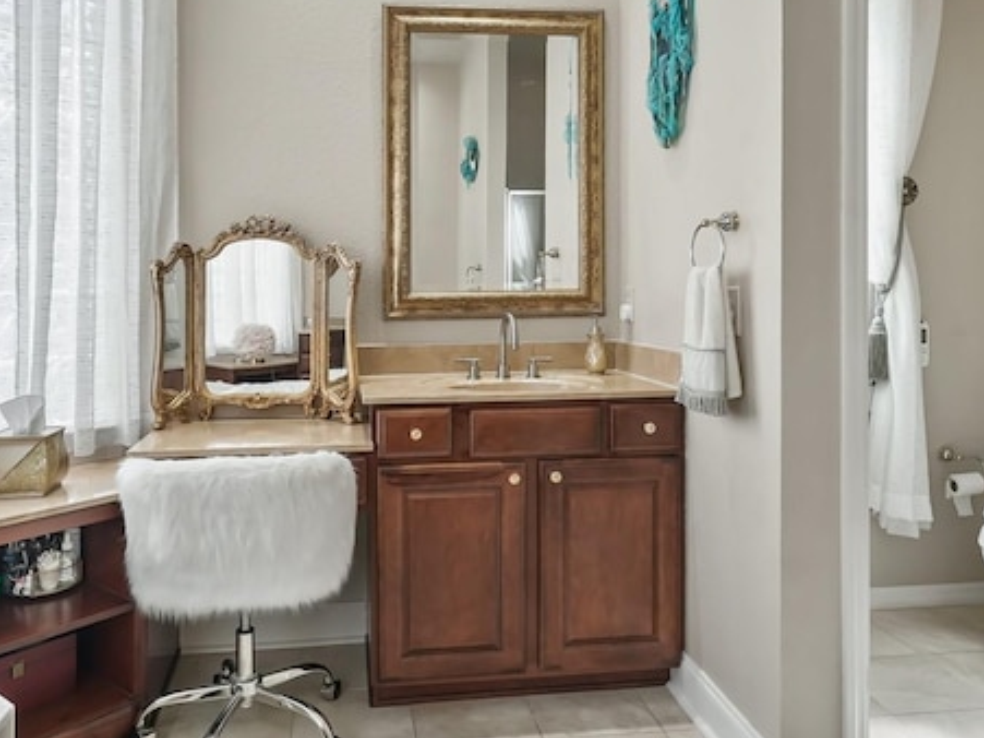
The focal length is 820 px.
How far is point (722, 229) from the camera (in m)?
2.246
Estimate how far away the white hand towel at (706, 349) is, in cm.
213.3
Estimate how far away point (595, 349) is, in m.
2.939
